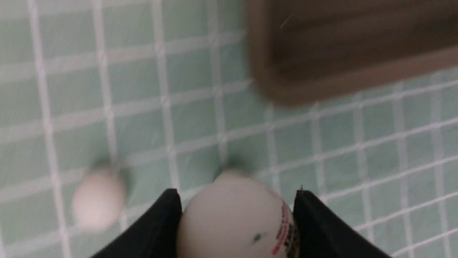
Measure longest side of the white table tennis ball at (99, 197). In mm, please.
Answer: 53 mm.
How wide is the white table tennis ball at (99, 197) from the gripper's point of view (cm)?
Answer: 3.7 cm.
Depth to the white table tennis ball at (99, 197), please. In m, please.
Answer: 0.236 m.
